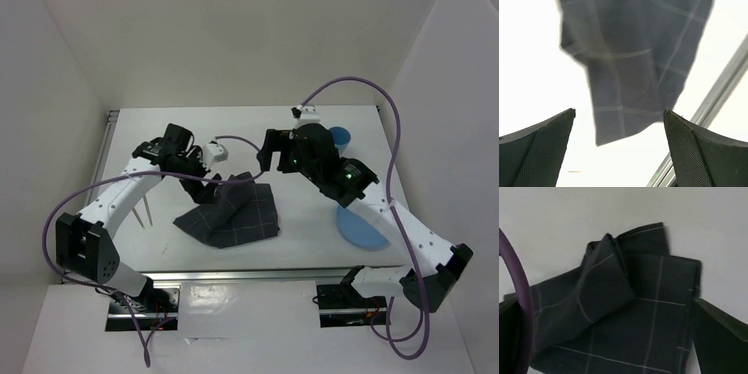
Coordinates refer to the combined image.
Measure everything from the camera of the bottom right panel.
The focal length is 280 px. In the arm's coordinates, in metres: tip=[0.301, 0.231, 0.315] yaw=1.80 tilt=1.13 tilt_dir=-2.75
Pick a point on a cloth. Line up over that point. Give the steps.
Cloth: at (626, 320)
Going straight down, the gripper lands at: (680, 324)
Error right in the image: about -0.082 m
Error up in the image: about 0.007 m
Image right, in the arm's axes = (cos(yaw), sin(yaw)) = (cos(1.80), sin(1.80)) = (-0.227, 0.974)
Image up, in the arm's axes = (-sin(yaw), cos(yaw)) = (-0.974, -0.227)
Move = error right * image right + error up * image up = -0.082 * (-0.227, 0.974) + 0.007 * (-0.974, -0.227) = (0.012, -0.081) m
New position = tip + move = (0.301, 0.231) + (0.012, -0.081) = (0.313, 0.150) m
Length of the move = sqrt(0.012^2 + (-0.081)^2) = 0.082 m
Lined up to begin with (within 0.02 m)? 0.082 >= 0.02, so no
